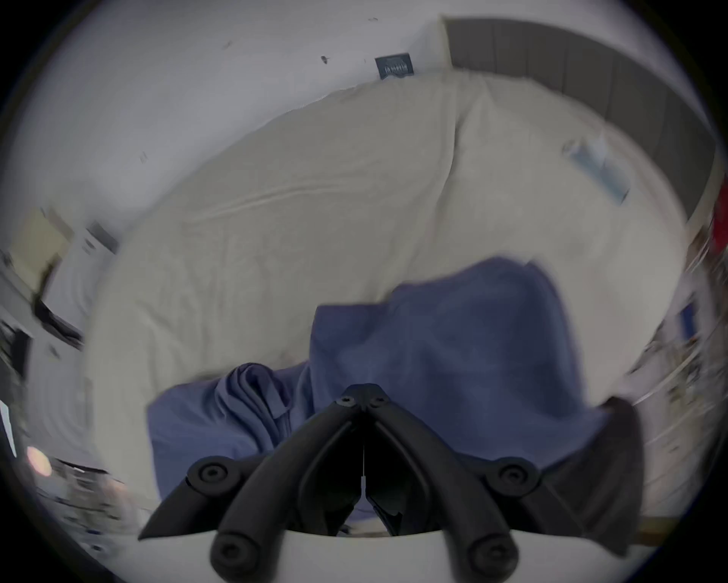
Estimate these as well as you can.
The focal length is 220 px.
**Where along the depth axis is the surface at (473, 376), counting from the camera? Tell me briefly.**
The camera depth at the surface at (473, 376) is 162 millimetres.

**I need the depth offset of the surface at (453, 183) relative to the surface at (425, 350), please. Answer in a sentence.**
The difference in camera distance, the surface at (453, 183) minus the surface at (425, 350), is 67 millimetres.

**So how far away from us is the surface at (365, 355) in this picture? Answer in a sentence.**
In camera coordinates, the surface at (365, 355) has a depth of 168 millimetres.

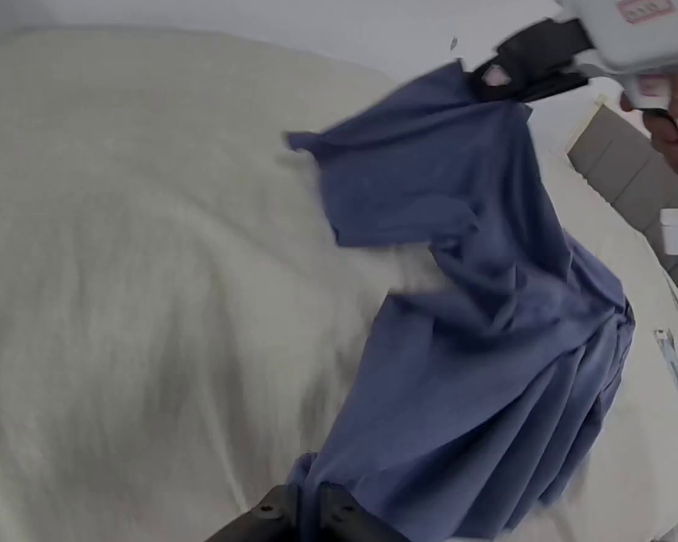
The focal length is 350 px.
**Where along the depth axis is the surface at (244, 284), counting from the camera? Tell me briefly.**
The camera depth at the surface at (244, 284) is 220 millimetres.

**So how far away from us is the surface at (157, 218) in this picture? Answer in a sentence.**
In camera coordinates, the surface at (157, 218) has a depth of 232 millimetres.

